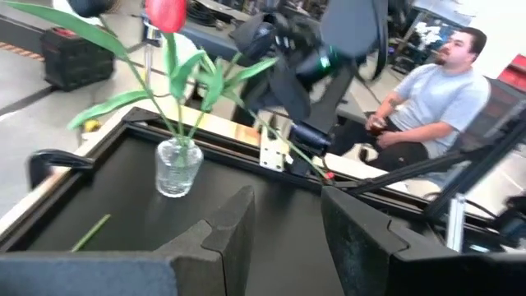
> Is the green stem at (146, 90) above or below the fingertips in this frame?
The green stem at (146, 90) appears above the fingertips in the frame.
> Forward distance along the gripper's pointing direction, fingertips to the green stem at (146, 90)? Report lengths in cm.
Roughly 23.7 cm.
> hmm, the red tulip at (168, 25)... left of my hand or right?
Looks like left.
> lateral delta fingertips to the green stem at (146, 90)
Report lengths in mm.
Something like 158 mm to the left.
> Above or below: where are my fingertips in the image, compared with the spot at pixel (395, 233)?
In the image, the fingertips are above the spot at pixel (395, 233).
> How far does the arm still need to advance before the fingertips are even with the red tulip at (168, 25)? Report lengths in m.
0.161 m more.
